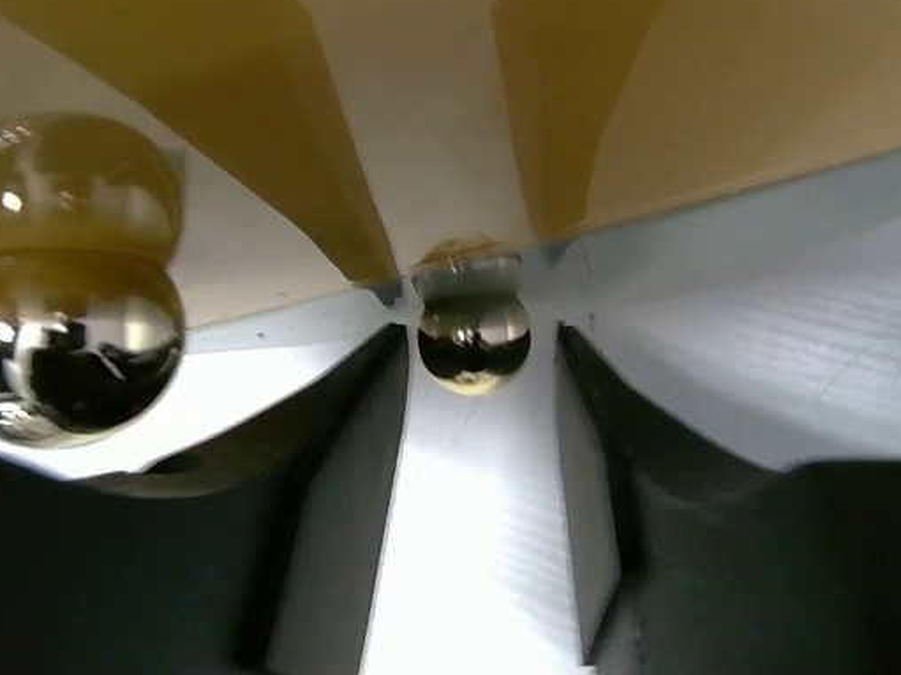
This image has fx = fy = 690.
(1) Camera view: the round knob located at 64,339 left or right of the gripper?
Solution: left
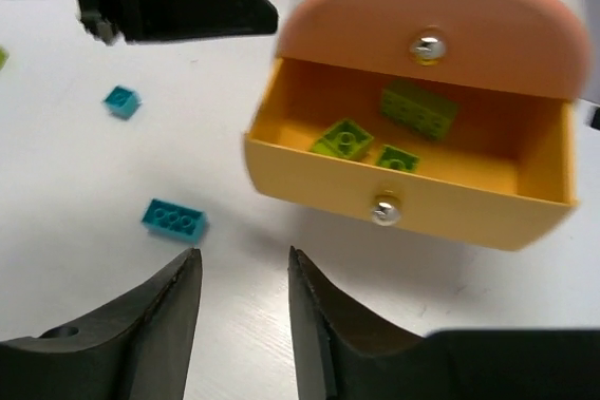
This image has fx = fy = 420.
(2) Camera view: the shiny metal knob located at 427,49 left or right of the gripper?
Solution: right
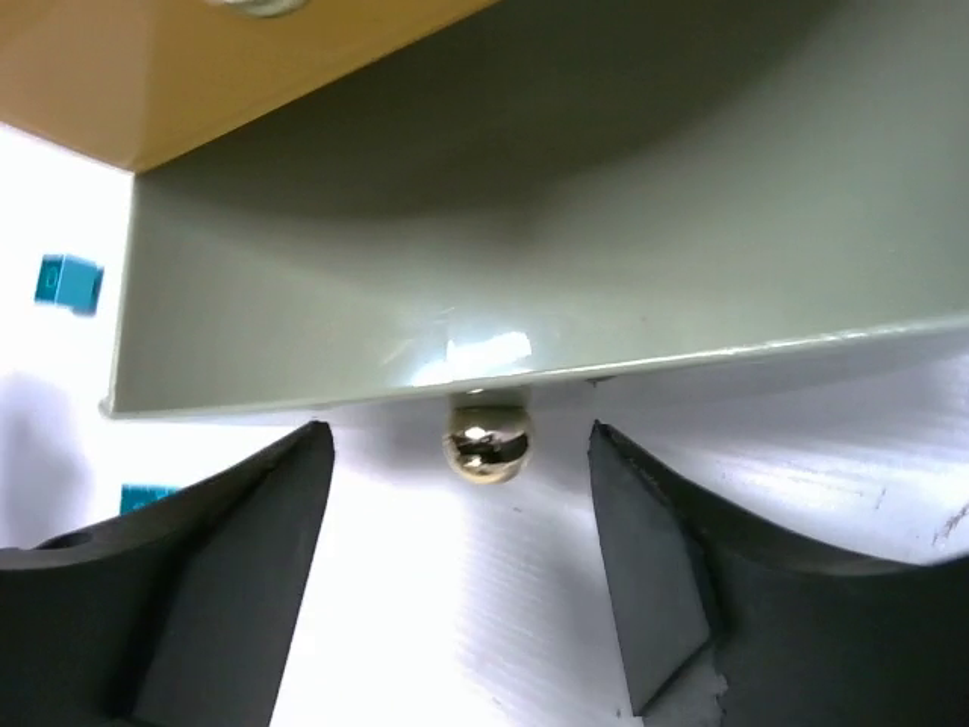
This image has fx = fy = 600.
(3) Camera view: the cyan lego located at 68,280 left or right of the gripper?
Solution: left
